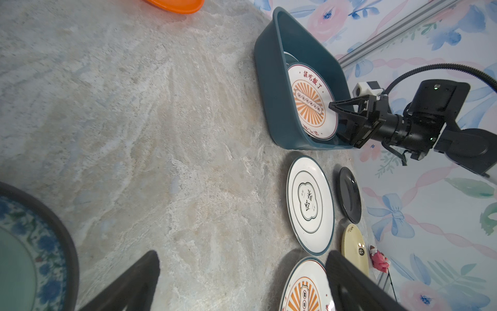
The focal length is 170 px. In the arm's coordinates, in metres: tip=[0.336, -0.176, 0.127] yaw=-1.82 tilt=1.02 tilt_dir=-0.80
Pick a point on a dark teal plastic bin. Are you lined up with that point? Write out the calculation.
Dark teal plastic bin: at (295, 39)
Where the gripper would land if lowered straight down: (171, 243)
Error right in the image ≈ 0.199 m
Error up in the image ≈ 0.378 m
Image right, in the arm's axes = (cos(yaw), sin(yaw)) = (cos(-1.82), sin(-1.82)) = (-0.247, -0.969)
Image up, in the arm's axes = (-sin(yaw), cos(yaw)) = (0.969, -0.247)
Move = error right × image right + error up × image up = 0.199 × (-0.247, -0.969) + 0.378 × (0.969, -0.247) = (0.317, -0.286) m
Goal = tip + move = (0.336, -0.176) + (0.317, -0.286) = (0.653, -0.462) m
Length of the move = √(0.317² + (-0.286)²) = 0.427 m
Lined up (within 0.02 m)? 0.427 ≥ 0.02, so no
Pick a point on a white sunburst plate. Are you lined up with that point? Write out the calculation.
White sunburst plate: at (313, 96)
Where the gripper would land if lowered straight down: (171, 243)
Error right in the image ≈ 0.279 m
Error up in the image ≈ 0.286 m
Image right, in the arm's axes = (cos(yaw), sin(yaw)) = (cos(-1.82), sin(-1.82)) = (-0.247, -0.969)
Image up, in the arm's axes = (-sin(yaw), cos(yaw)) = (0.969, -0.247)
Move = error right × image right + error up × image up = 0.279 × (-0.247, -0.969) + 0.286 × (0.969, -0.247) = (0.208, -0.341) m
Goal = tip + move = (0.336, -0.176) + (0.208, -0.341) = (0.544, -0.517) m
Length of the move = √(0.208² + (-0.341)²) = 0.399 m
Lined up (within 0.02 m)? 0.399 ≥ 0.02, so no
